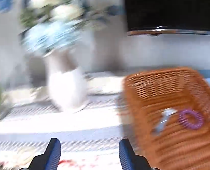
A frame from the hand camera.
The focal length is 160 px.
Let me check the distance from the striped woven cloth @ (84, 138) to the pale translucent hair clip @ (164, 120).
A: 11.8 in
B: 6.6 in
B
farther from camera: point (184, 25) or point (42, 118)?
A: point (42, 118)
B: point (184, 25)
A
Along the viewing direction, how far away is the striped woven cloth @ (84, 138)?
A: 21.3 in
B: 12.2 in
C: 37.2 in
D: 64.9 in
B
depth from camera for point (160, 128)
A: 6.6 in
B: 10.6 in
B
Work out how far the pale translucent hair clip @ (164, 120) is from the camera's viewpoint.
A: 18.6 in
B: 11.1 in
B
